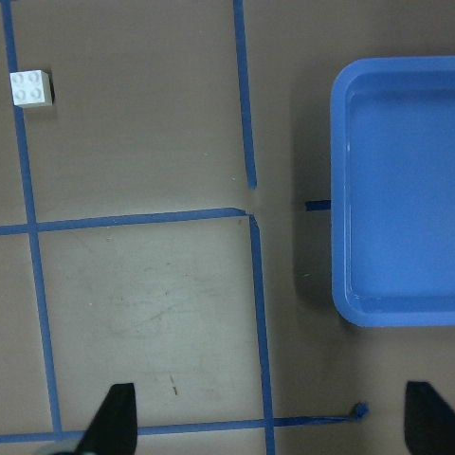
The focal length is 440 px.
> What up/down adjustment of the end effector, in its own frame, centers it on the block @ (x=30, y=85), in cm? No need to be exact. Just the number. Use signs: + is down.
-17
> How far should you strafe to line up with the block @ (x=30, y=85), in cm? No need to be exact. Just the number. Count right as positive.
-22
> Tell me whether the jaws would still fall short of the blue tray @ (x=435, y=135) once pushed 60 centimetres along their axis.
nope
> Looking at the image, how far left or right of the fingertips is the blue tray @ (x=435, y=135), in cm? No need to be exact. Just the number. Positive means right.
19
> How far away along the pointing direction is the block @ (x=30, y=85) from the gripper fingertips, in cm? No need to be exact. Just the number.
30
